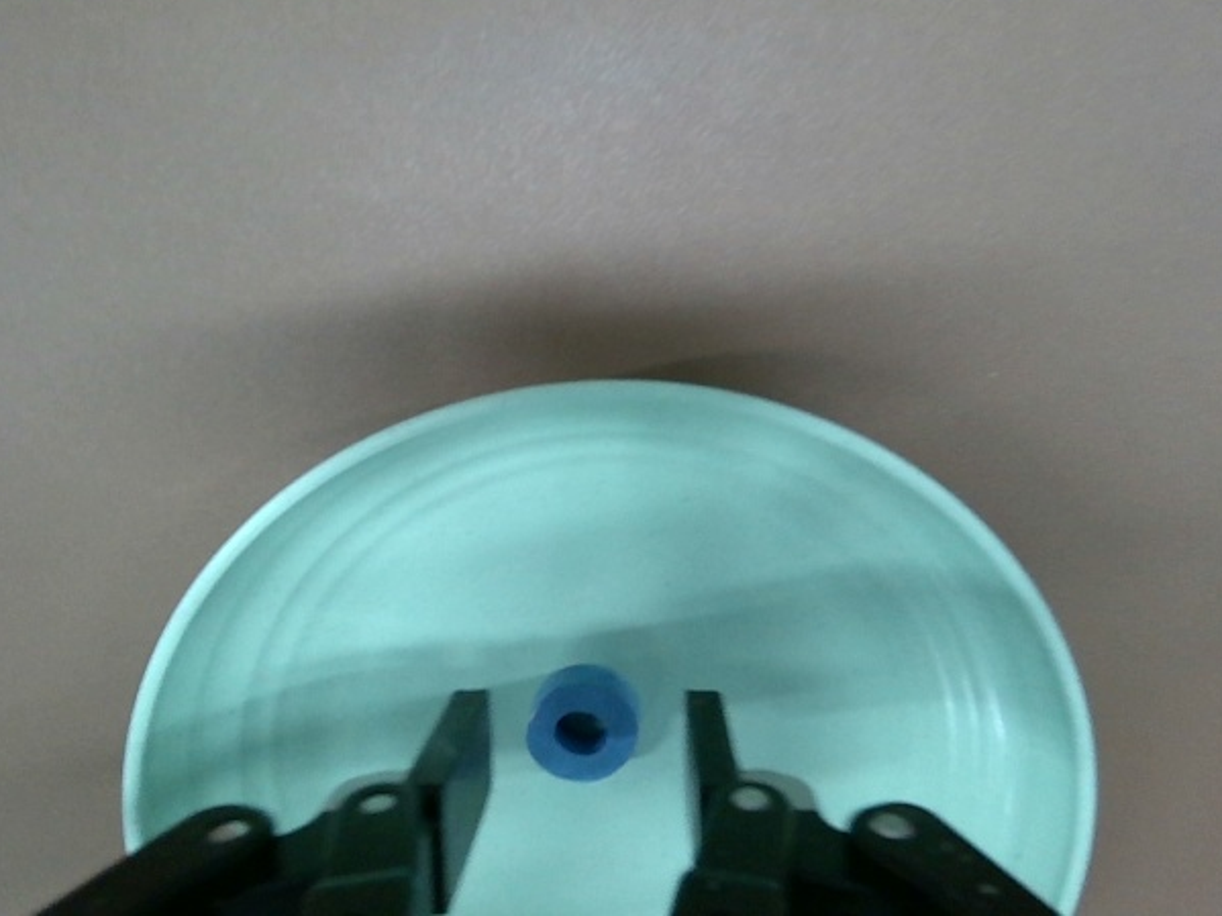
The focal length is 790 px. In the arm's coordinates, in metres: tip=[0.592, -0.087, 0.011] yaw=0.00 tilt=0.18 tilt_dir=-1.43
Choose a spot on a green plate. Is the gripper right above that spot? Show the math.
Green plate: at (684, 537)
Going straight down, the gripper lands at: (585, 718)
Offset right in the image ≈ 0.021 m
Offset up in the image ≈ 0.040 m
Image right, in the arm's axes = (cos(yaw), sin(yaw)) = (cos(0.00), sin(0.00)) = (1.000, 0.000)
Image up, in the arm's axes = (-sin(yaw), cos(yaw)) = (0.000, 1.000)
Move = offset right · image right + offset up · image up = 0.021 · (1.000, 0.000) + 0.040 · (0.000, 1.000) = (0.021, 0.040) m
Target = tip + move = (0.592, -0.087) + (0.021, 0.040) = (0.613, -0.047) m
Distance to move = √(0.021² + 0.040²) = 0.045 m
Lined up (within 0.02 m)? 0.045 ≥ 0.02, so no
